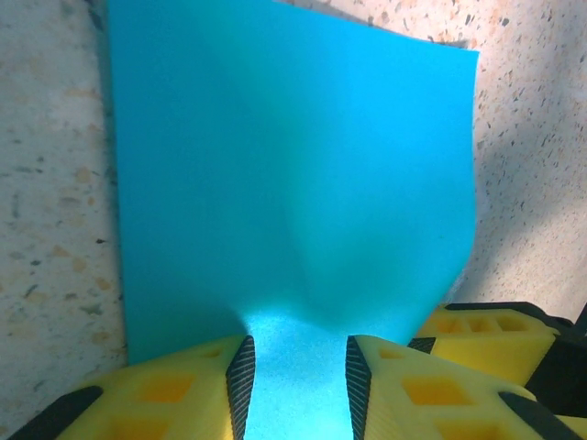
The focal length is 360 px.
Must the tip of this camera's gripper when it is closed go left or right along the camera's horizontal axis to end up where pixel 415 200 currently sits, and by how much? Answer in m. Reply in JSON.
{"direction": "right", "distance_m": 0.038}

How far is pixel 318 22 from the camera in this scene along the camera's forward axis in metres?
0.069

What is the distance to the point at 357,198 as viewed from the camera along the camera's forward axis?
0.096m

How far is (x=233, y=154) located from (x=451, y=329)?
0.121 meters

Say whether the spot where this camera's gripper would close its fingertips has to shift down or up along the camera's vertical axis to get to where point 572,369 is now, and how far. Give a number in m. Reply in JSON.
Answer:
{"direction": "down", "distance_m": 0.021}

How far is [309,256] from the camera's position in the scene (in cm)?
9.3

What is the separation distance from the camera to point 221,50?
0.060 metres

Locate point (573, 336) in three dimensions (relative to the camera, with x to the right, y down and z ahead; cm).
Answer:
(10.3, 4.3, 13.0)

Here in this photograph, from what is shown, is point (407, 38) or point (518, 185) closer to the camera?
point (407, 38)

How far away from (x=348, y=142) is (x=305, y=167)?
0.044 ft

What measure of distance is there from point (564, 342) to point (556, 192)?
0.116m

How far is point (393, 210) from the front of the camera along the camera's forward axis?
10.8 cm

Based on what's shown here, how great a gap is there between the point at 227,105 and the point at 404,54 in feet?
0.161

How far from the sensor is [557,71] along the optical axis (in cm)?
14.5

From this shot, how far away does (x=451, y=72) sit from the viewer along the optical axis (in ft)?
0.330

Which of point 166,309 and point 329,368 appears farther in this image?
point 329,368

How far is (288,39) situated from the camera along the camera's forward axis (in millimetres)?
67

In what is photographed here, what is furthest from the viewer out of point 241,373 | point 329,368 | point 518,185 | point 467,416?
point 518,185

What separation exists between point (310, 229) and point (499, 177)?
104 mm

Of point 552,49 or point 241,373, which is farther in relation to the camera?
point 552,49

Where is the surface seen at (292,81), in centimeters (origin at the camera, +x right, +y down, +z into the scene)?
(0.0, -2.8, 7.1)

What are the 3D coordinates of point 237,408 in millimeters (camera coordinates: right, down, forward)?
(-12, 41, 77)

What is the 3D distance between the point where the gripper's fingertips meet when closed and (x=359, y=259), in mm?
32

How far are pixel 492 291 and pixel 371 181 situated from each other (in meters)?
0.152

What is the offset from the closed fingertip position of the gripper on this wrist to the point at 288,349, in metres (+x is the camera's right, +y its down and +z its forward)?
(-0.003, 0.004, 0.010)

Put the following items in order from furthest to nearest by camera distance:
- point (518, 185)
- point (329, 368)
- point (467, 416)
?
point (518, 185) → point (329, 368) → point (467, 416)

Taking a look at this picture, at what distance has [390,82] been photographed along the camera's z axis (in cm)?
8.7
